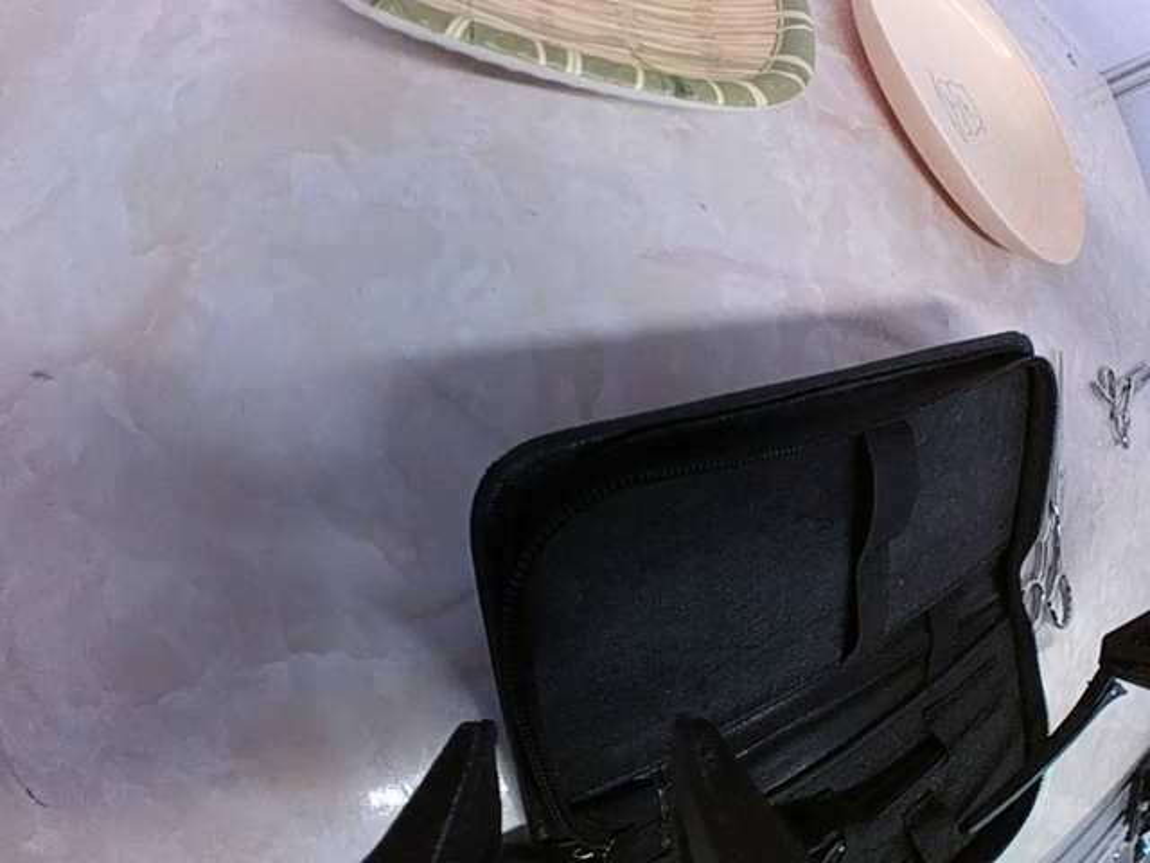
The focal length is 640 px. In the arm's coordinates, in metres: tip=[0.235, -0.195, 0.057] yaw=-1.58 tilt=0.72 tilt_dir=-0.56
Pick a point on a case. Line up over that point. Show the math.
Case: at (780, 565)
Spot straight below the gripper: (523, 703)
Gap right in the picture ≈ 0.066 m
Gap up in the picture ≈ 0.025 m
Picture right, in the arm's axes = (cos(yaw), sin(yaw)) = (cos(-1.58), sin(-1.58)) = (-0.009, -1.000)
Picture up, in the arm's axes = (-sin(yaw), cos(yaw)) = (1.000, -0.009)
Move = gap right · picture right + gap up · picture up = 0.066 · (-0.009, -1.000) + 0.025 · (1.000, -0.009) = (0.024, -0.066) m
Target = tip + move = (0.235, -0.195) + (0.024, -0.066) = (0.259, -0.261) m
Length of the move = √(0.024² + (-0.066)²) = 0.070 m
Lined up before moving (within 0.02 m)? 0.070 ≥ 0.02, so no
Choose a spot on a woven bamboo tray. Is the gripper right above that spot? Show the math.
Woven bamboo tray: at (685, 53)
Spot straight below the gripper: (523, 703)
Gap right in the picture ≈ 0.052 m
Gap up in the picture ≈ 0.173 m
Picture right, in the arm's axes = (cos(yaw), sin(yaw)) = (cos(-1.58), sin(-1.58)) = (-0.009, -1.000)
Picture up, in the arm's axes = (-sin(yaw), cos(yaw)) = (1.000, -0.009)
Move = gap right · picture right + gap up · picture up = 0.052 · (-0.009, -1.000) + 0.173 · (1.000, -0.009) = (0.173, -0.054) m
Target = tip + move = (0.235, -0.195) + (0.173, -0.054) = (0.408, -0.249) m
Length of the move = √(0.173² + (-0.054)²) = 0.181 m
Lined up (within 0.02 m)? 0.181 ≥ 0.02, so no
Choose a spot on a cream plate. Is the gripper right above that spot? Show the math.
Cream plate: at (964, 90)
Spot straight below the gripper: (523, 703)
Gap right in the picture ≈ 0.259 m
Gap up in the picture ≈ 0.258 m
Picture right, in the arm's axes = (cos(yaw), sin(yaw)) = (cos(-1.58), sin(-1.58)) = (-0.009, -1.000)
Picture up, in the arm's axes = (-sin(yaw), cos(yaw)) = (1.000, -0.009)
Move = gap right · picture right + gap up · picture up = 0.259 · (-0.009, -1.000) + 0.258 · (1.000, -0.009) = (0.256, -0.261) m
Target = tip + move = (0.235, -0.195) + (0.256, -0.261) = (0.491, -0.456) m
Length of the move = √(0.256² + (-0.261)²) = 0.366 m
Lined up (within 0.02 m)? 0.366 ≥ 0.02, so no
